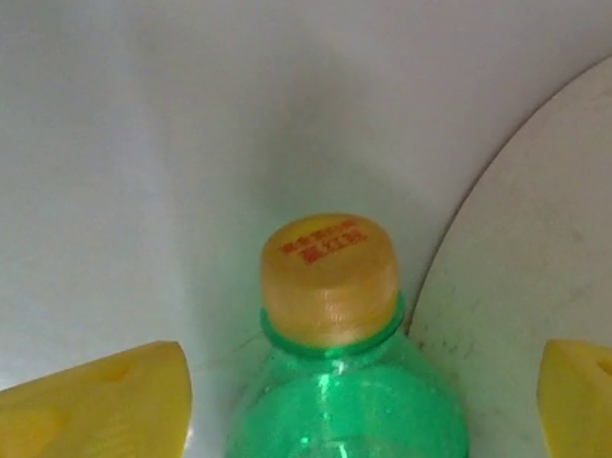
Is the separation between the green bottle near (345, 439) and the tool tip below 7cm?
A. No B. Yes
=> B
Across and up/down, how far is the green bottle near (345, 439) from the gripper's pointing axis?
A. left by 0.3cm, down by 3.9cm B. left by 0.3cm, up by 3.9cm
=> A
